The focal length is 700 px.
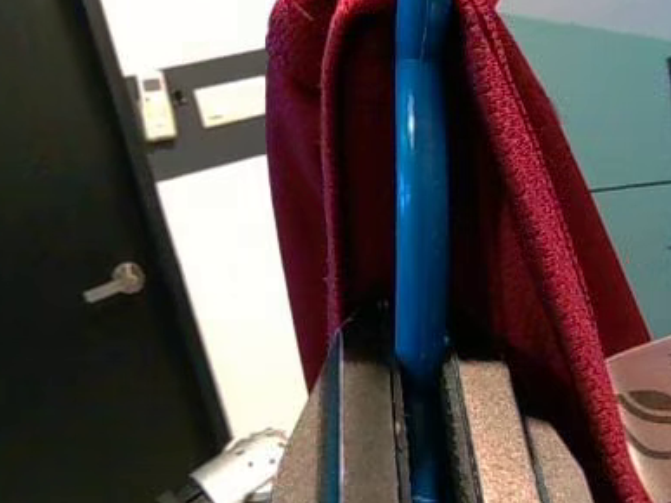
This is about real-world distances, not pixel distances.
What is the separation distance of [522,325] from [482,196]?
0.67 inches

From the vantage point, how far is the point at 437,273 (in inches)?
3.18

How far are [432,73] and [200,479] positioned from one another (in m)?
0.314

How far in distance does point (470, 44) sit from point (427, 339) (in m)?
0.035

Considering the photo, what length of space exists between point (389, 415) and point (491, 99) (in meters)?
0.039

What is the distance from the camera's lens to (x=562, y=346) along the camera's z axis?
83 millimetres

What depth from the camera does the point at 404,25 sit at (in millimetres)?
82

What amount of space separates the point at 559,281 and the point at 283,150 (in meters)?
0.054

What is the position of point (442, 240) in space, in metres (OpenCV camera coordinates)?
(0.012, -0.001, 0.081)

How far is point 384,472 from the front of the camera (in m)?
0.070

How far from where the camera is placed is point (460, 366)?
0.080m

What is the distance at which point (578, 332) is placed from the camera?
3.21 inches

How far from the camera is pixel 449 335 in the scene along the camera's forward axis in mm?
84

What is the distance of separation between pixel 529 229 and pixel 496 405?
0.84 inches

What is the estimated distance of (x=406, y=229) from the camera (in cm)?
8.1

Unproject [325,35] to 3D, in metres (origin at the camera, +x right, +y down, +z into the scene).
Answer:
(-0.002, -0.031, 0.097)

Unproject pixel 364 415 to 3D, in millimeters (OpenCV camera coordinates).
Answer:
(3, 17, 75)

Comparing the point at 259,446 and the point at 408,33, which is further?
the point at 259,446

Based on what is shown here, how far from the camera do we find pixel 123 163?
1.139 metres
